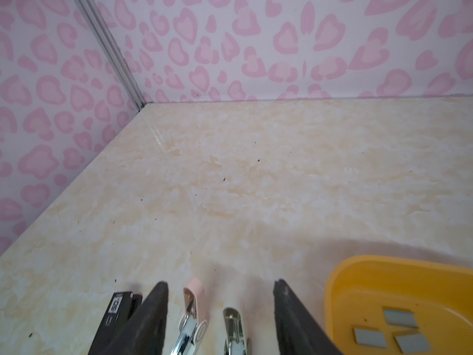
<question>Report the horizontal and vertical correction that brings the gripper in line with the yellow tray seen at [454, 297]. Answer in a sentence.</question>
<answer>Translate 23.6 cm to the right and 10.0 cm down.</answer>
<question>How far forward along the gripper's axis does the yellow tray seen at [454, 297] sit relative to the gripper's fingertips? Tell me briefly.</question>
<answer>6.2 cm from the fingertips.</answer>
